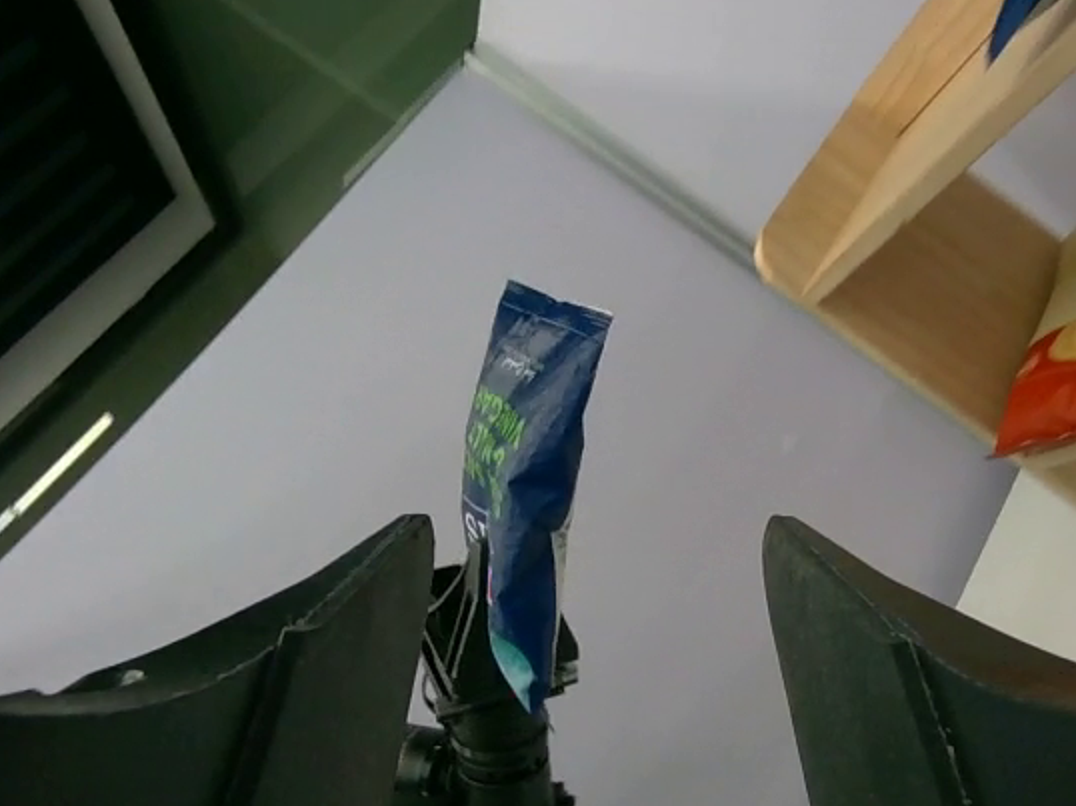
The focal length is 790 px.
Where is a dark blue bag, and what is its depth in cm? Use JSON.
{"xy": [523, 457], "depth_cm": 33.3}
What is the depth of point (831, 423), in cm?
104.4
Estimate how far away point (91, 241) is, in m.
2.112
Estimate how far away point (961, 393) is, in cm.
59.4
